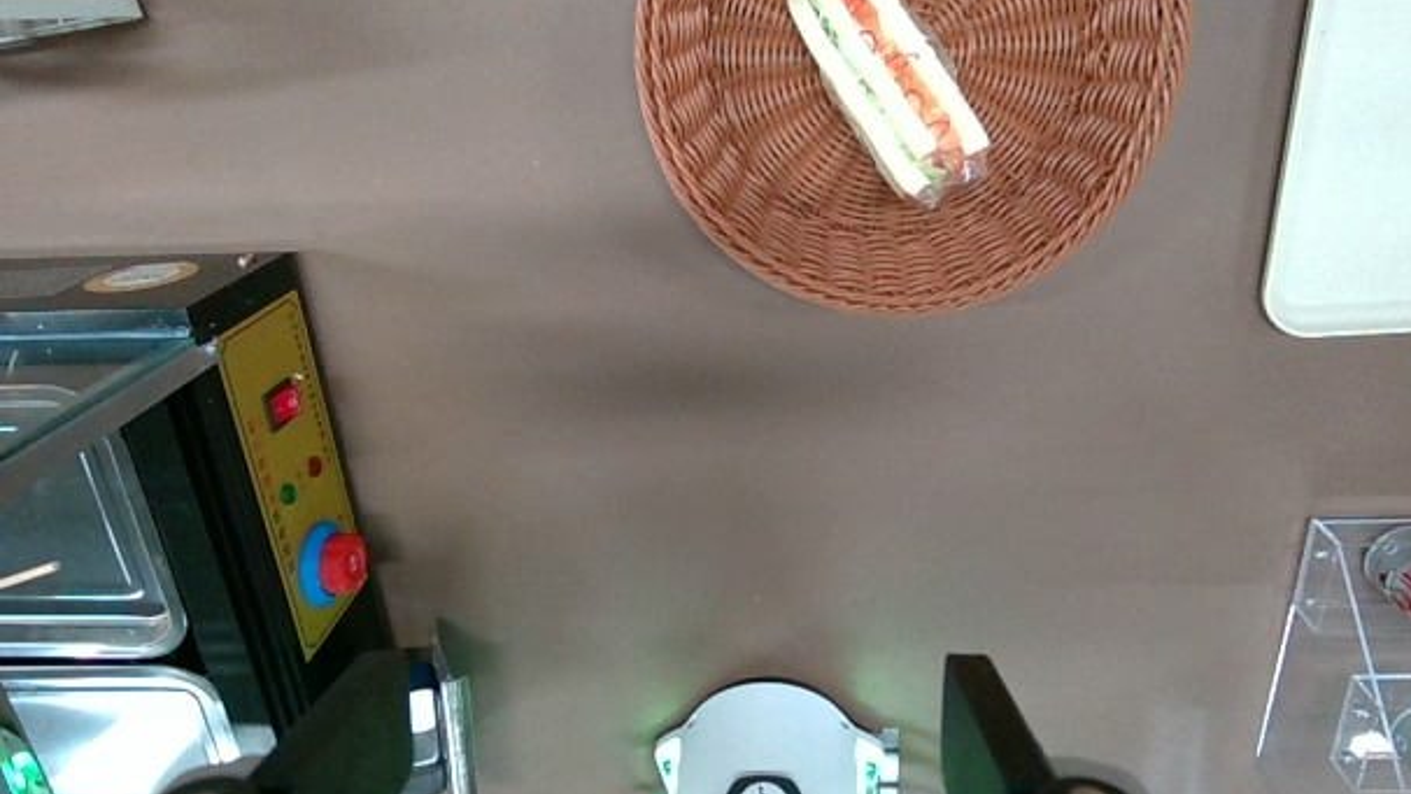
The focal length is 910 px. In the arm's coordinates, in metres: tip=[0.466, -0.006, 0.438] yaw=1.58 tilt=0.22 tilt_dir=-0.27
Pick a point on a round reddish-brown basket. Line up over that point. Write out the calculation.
Round reddish-brown basket: pixel (725, 157)
Spot straight below the gripper: (768, 210)
Gap right in the image ≈ -0.026 m
Gap up in the image ≈ 0.031 m
Image right, in the arm's axes = (cos(yaw), sin(yaw)) = (cos(1.58), sin(1.58)) = (-0.009, 1.000)
Image up, in the arm's axes = (-sin(yaw), cos(yaw)) = (-1.000, -0.009)
Move = gap right × image right + gap up × image up = -0.026 × (-0.009, 1.000) + 0.031 × (-1.000, -0.009) = (-0.031, -0.026) m
Target = tip + move = (0.466, -0.006) + (-0.031, -0.026) = (0.435, -0.032) m
Distance to move = √((-0.031)² + (-0.026)²) = 0.040 m
Lined up already (within 0.02 m)? 0.040 ≥ 0.02, so no
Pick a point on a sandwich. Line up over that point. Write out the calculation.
Sandwich: pixel (885, 68)
Spot straight below the gripper: (768, 210)
Gap right in the image ≈ 0.061 m
Gap up in the image ≈ 0.083 m
Image right, in the arm's axes = (cos(yaw), sin(yaw)) = (cos(1.58), sin(1.58)) = (-0.009, 1.000)
Image up, in the arm's axes = (-sin(yaw), cos(yaw)) = (-1.000, -0.009)
Move = gap right × image right + gap up × image up = 0.061 × (-0.009, 1.000) + 0.083 × (-1.000, -0.009) = (-0.084, 0.060) m
Target = tip + move = (0.466, -0.006) + (-0.084, 0.060) = (0.382, 0.054) m
Distance to move = √((-0.084)² + 0.060²) = 0.103 m
Lined up already (within 0.02 m)? 0.103 ≥ 0.02, so no
